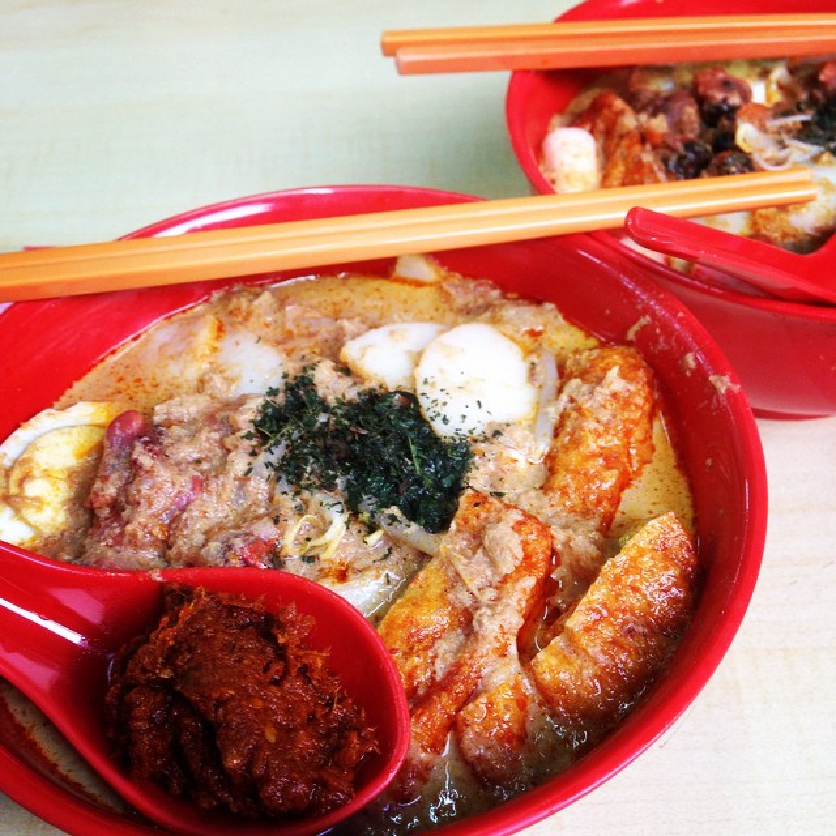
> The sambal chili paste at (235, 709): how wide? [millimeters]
40 millimeters
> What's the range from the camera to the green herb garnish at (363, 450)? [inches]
11 inches
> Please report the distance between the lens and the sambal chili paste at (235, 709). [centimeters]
24 centimeters
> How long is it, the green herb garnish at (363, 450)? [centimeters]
5 centimeters
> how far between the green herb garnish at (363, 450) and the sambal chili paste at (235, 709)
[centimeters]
7 centimeters
